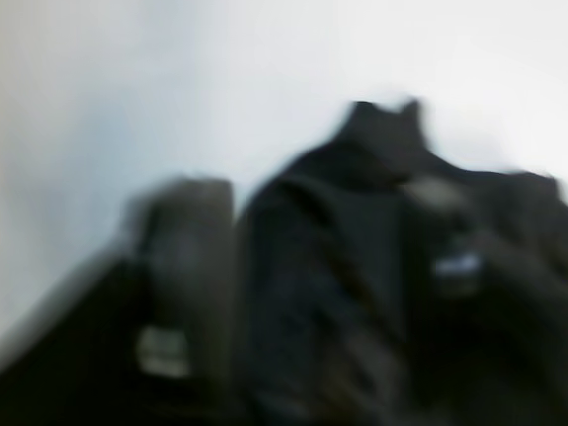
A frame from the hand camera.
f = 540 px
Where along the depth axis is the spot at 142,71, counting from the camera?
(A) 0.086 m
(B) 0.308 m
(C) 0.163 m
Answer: B
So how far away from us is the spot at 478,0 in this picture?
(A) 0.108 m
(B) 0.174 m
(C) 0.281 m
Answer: C
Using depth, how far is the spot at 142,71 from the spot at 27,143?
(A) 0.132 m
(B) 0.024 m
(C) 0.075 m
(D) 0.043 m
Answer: C
